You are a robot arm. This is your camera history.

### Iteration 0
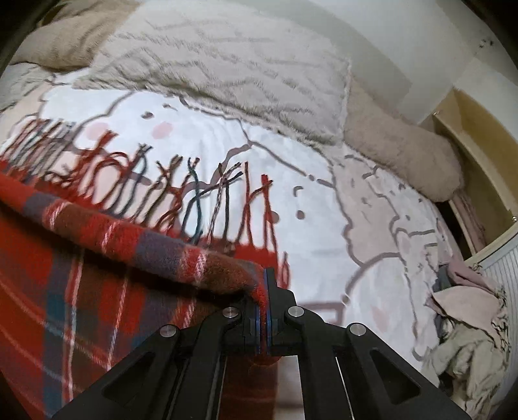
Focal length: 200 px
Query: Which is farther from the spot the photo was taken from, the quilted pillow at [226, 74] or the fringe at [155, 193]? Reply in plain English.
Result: Farther: the quilted pillow
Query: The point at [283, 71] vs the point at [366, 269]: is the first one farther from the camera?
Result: Yes.
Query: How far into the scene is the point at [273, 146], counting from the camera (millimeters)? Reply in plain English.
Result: About 382 mm from the camera.
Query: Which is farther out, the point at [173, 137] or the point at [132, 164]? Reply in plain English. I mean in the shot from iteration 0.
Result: Probably the point at [173, 137].

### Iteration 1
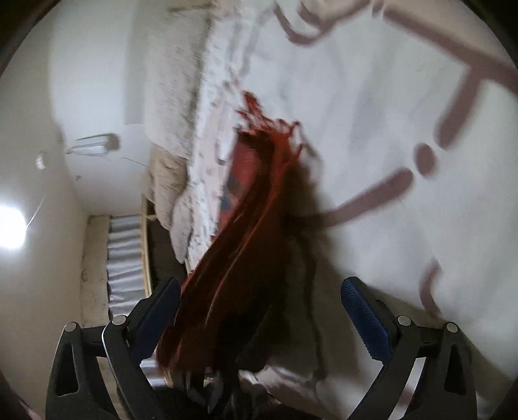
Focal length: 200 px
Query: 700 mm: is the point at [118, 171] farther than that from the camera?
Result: Yes.

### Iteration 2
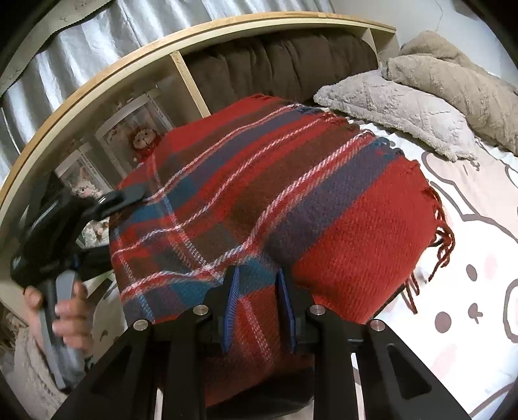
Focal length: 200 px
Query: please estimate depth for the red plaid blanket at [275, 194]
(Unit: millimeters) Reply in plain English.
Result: The camera is 118 mm from the red plaid blanket at [275, 194].
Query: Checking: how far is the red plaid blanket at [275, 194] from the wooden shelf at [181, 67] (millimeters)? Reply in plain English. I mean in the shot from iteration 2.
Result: That's roughly 299 mm.
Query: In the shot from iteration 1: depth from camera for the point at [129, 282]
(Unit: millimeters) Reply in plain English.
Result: Around 1254 mm.
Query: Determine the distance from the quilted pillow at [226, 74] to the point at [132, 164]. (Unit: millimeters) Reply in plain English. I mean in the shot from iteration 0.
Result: It comes to 290 mm.
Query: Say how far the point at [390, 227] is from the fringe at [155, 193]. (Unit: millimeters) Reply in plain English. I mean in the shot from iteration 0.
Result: It comes to 486 mm.
